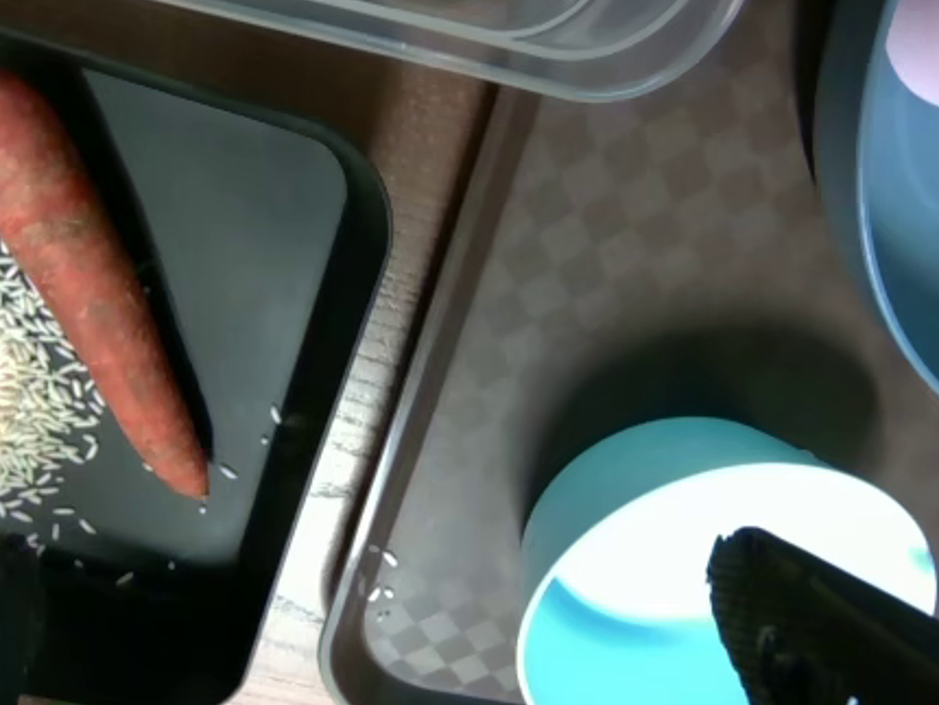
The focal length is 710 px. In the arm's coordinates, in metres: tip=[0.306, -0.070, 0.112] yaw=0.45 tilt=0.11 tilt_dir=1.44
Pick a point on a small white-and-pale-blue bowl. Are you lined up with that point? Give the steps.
Small white-and-pale-blue bowl: at (688, 479)
Going straight down, the gripper lands at: (346, 299)
Offset right in the image: about 0.087 m
Offset up in the image: about -0.036 m
Image right, in the arm's axes = (cos(yaw), sin(yaw)) = (cos(0.45), sin(0.45)) = (0.900, 0.435)
Image up, in the arm's axes = (-sin(yaw), cos(yaw)) = (-0.435, 0.900)
Move = offset right * image right + offset up * image up = 0.087 * (0.900, 0.435) + (-0.036) * (-0.435, 0.900) = (0.094, 0.005) m
Target = tip + move = (0.306, -0.070) + (0.094, 0.005) = (0.400, -0.065) m
Length of the move = sqrt(0.094^2 + 0.005^2) = 0.094 m
Lined up (within 0.02 m)? 0.094 >= 0.02, so no
